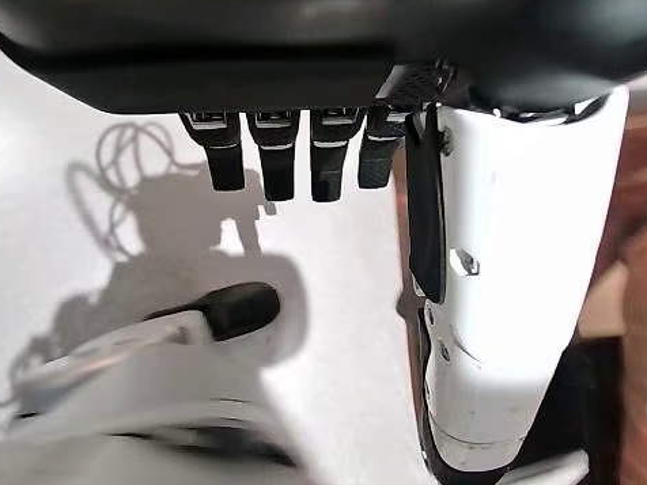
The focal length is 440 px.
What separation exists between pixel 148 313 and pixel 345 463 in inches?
13.78

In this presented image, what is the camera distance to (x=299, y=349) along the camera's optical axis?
24.36 inches

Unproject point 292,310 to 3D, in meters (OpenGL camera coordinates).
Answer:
(-0.043, -0.095, -0.616)

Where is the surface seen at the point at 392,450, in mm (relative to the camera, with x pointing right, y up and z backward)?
(100, -307, -670)

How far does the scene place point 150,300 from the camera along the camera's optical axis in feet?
1.782

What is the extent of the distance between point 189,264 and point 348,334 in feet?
0.819

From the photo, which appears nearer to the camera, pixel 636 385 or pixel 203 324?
pixel 636 385

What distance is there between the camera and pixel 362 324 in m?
0.658

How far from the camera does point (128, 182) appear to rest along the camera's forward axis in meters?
0.538

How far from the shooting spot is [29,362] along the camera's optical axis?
0.488 meters

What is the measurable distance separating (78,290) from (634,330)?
540mm

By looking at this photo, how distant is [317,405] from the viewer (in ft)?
2.054

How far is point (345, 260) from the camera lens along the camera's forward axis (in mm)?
651

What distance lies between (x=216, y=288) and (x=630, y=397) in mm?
437

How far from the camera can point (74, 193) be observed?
51.4 cm

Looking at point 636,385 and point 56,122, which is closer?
point 636,385

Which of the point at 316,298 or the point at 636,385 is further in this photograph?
the point at 316,298

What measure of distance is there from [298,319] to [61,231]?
321 millimetres

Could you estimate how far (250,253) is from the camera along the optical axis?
59.6 cm

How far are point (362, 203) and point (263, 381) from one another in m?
0.291

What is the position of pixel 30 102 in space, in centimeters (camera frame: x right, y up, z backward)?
(-34.8, 16.6, -50.0)
